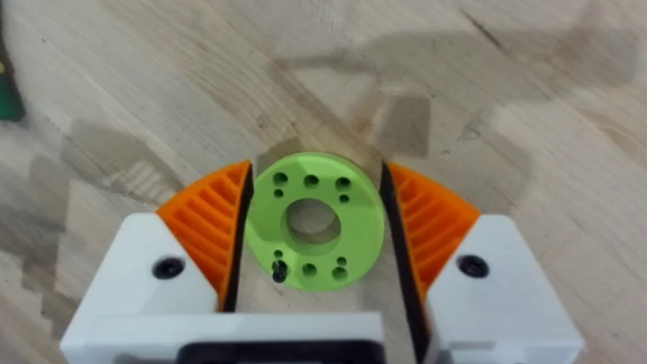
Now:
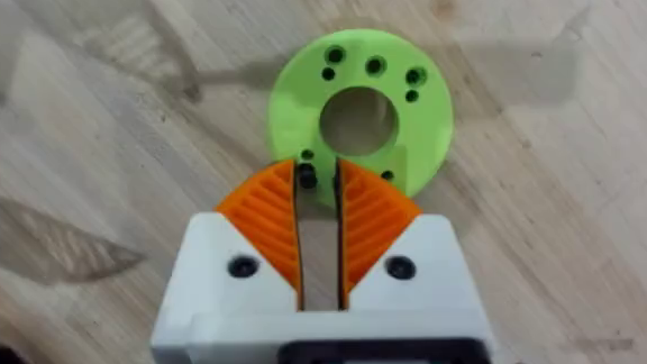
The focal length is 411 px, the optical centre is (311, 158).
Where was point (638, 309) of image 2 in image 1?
[585, 351]
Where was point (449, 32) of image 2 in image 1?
[371, 143]
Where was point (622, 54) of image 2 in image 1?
[518, 143]
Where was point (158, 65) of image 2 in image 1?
[163, 193]
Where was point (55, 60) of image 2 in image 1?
[93, 197]
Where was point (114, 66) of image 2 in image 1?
[132, 197]
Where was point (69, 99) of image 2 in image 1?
[106, 223]
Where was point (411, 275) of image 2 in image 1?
on the gripper
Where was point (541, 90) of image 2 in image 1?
[456, 179]
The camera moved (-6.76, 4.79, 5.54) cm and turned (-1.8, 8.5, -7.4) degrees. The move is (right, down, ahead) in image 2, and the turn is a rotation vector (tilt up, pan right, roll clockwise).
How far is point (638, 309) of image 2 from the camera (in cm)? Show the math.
Same point in image 1: (585, 351)
Lens distortion: small
With the camera's turn undone = (585, 351) rotated by (1.8, -8.5, 7.4) degrees = (478, 348)
Disparity in x = 478 - 638 = -160 px
Pixels from centre = 478 - 311 = 167 px
Depth = (focal length · move right - pixels from centre · move ahead) / disparity = (411 · (-6.76) - 167 · 5.54) / (-160) = (-2778.36 - 925.18) / (-160) = -3703.54 / (-160) = 23.1 cm
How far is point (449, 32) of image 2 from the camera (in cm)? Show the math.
Same point in image 1: (371, 143)
Lens distortion: small
With the camera's turn undone = (371, 143) rotated by (1.8, -8.5, 7.4) degrees = (312, 134)
Disparity in x = 312 - 449 = -137 px
Pixels from centre = 312 - 311 = 1 px
Depth = (focal length · move right - pixels from centre · move ahead) / disparity = (411 · (-6.76) - 1 · 5.54) / (-137) = (-2778.36 - 5.54) / (-137) = -2783.9 / (-137) = 20.3 cm
